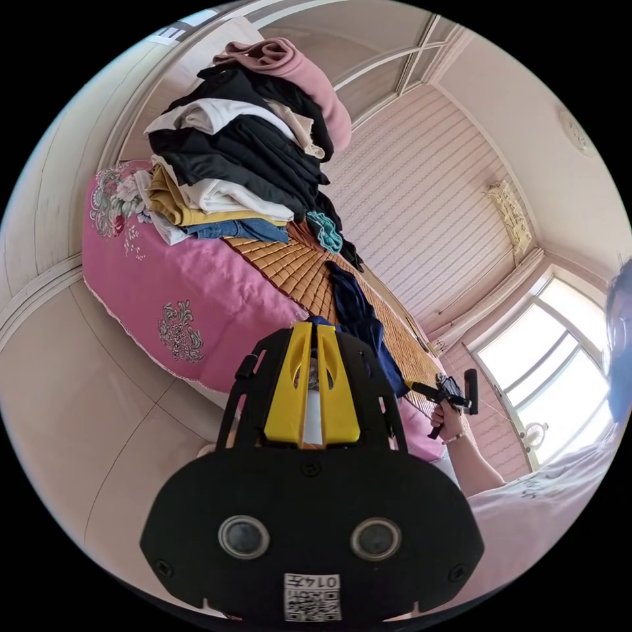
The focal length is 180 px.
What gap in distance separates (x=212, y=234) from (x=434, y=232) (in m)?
2.779

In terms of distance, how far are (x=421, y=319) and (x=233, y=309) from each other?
3.086 metres

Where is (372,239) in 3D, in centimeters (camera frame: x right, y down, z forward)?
(74.0, -110.8, 227.4)

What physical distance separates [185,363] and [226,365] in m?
0.136

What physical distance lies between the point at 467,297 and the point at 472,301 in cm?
15.9

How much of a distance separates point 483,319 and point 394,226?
2.116 m

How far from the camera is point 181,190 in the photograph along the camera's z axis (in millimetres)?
204

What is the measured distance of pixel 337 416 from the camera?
0.067 m

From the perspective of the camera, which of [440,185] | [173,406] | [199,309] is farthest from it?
[440,185]

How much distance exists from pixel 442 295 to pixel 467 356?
1.040 metres

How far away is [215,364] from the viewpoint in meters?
0.425

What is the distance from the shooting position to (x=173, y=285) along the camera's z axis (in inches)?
11.19

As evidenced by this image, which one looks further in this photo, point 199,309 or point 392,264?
point 392,264

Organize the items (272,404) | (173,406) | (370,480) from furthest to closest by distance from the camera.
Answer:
1. (173,406)
2. (272,404)
3. (370,480)

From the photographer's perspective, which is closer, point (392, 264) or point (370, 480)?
point (370, 480)

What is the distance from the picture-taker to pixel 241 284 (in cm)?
33.0

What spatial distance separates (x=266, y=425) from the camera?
6.2cm

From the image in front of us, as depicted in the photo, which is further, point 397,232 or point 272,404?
point 397,232

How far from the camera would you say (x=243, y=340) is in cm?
36.5

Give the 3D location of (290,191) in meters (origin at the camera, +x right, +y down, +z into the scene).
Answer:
(-0.065, -0.311, 0.373)

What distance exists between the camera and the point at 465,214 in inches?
72.98

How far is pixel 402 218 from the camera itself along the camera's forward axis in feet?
6.786

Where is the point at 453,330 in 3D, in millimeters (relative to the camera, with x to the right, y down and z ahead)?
(2176, 131, 2506)
